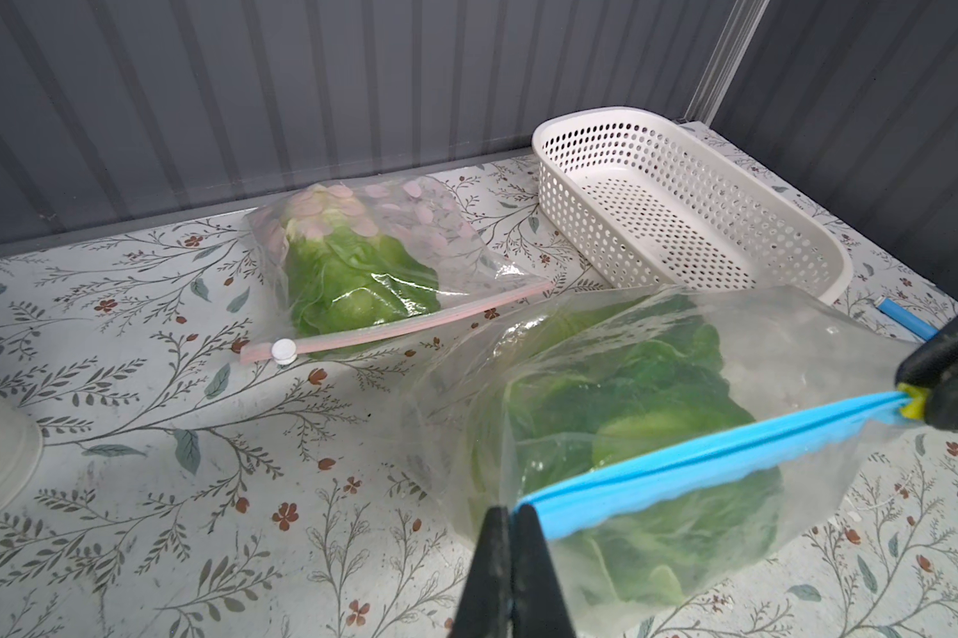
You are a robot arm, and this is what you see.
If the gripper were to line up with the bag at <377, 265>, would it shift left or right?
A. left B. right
A
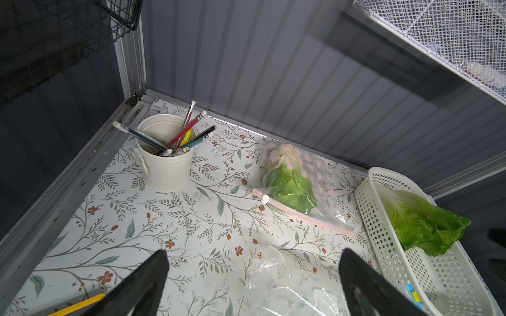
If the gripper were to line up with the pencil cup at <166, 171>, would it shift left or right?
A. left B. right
A
